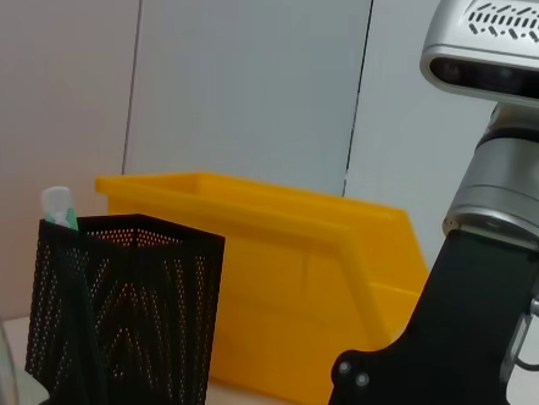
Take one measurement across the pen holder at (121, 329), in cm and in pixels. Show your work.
Real size: about 9.7 cm
Edge pixels: (29, 329), (211, 348)
Size in the image = sqrt((211 - 29)^2 + (348 - 329)^2) = 183 px
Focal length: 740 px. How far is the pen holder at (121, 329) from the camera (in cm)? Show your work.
Distance from the camera = focal length * real size / size in the image = 740 * 9.7 / 183 = 39.2 cm
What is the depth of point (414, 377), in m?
0.277
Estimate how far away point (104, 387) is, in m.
0.369
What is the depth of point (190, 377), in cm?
41.2
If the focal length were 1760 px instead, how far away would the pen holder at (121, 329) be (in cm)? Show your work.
Distance from the camera = focal length * real size / size in the image = 1760 * 9.7 / 183 = 93.3 cm
